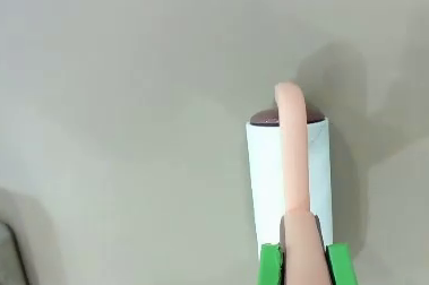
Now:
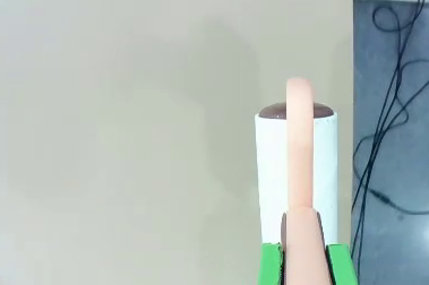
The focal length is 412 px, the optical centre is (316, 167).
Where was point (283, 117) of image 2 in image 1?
moved
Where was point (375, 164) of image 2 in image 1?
out of view
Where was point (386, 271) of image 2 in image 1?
out of view
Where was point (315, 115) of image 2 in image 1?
moved
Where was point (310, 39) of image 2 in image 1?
out of view
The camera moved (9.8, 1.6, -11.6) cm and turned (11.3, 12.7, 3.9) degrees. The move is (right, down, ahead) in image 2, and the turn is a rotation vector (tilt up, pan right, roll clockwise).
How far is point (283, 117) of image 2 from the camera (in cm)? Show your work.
Same point in image 1: it moved, so can't triangulate
Estimated depth: about 20.8 cm
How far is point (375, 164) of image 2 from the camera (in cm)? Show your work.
Same point in image 1: out of view, so can't triangulate
Estimated depth: about 129.9 cm
